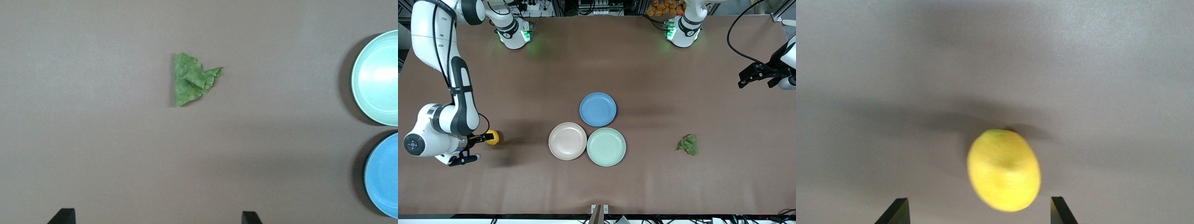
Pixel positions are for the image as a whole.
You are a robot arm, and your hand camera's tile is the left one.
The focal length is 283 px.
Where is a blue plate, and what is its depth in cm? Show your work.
Pixel: (390, 175)
Opposite edges: (385, 139), (385, 213)
Size in the image = 213 - 139 = 74 px
Real size ~ 16.0 cm
Distance from the camera = focal length * real size / size in the image = 283 * 16.0 / 74 = 61.2 cm
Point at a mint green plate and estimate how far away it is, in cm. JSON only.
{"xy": [383, 76], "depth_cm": 59.0}
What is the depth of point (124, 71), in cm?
60.7
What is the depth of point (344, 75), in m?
0.60
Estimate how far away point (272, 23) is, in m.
0.60
